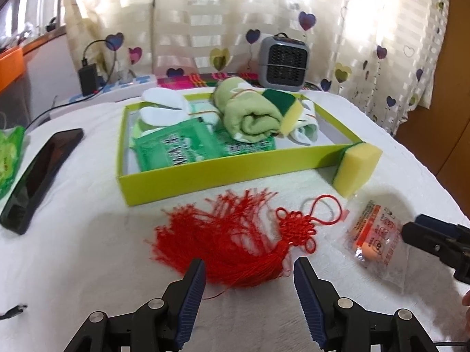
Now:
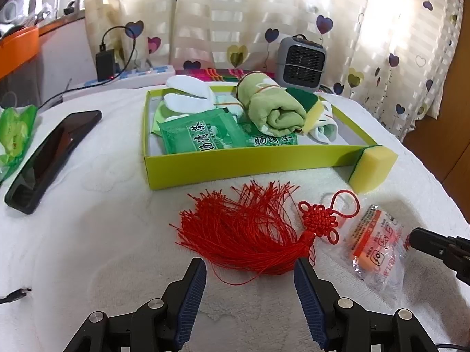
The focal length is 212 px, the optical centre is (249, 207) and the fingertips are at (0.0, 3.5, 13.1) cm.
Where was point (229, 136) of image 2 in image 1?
[203, 146]
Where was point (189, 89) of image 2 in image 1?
[163, 101]
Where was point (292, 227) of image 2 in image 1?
[267, 236]
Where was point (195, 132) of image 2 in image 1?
[169, 145]
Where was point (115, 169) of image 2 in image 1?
[95, 188]
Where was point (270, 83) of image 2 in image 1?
[245, 87]
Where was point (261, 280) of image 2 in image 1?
[234, 292]
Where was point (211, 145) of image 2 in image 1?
[184, 158]
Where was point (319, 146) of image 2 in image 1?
[298, 149]
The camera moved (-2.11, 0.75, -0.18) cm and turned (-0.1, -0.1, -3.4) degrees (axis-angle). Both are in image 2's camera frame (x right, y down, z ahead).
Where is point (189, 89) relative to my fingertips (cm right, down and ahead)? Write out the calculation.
Same point in image 1: (163, 101)
Lens distortion: too large to triangulate
Depth ≈ 20.6 cm
Right of the camera ≈ -6.8 cm
Down from the camera ≈ -13.4 cm
Offset = (right, down, depth) − fingertips = (-6.8, -13.4, 20.6) − (0.0, 3.5, 13.1) = (-6.8, -16.9, 7.5) cm
If I closed now, would that point be between the fingertips? no
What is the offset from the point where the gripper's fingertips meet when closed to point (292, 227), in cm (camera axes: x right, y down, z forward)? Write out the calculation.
Same point in image 1: (267, 236)
Lens distortion: small
Corrected for the turn = (267, 236) rotated by (0.1, 0.1, 3.4) degrees = (266, 237)
Shift in x = 266 − 292 = -26 px
Pixels from centre = 266 − 249 = 17 px
Depth = (focal length × move right − pixels from centre × move ahead) / shift = (212 × (-2.11) − 17 × (-0.18)) / (-26) = (-447.32 − (-3.06)) / (-26) = -444.26 / (-26) = 17.1 cm
Right of the camera = (x − centre x) × depth / focal length = (292 − 249) × 17.1 / 212 = 3.5 cm
Down from the camera = (y − centre y) × depth / focal length = (227 − 207) × 17.1 / 212 = 1.6 cm
Offset = (right, down, depth) − fingertips = (3.5, 1.6, 17.1) − (0.0, 3.5, 13.1) = (3.5, -1.9, 4.0) cm
If I closed now, would that point be between the fingertips? no
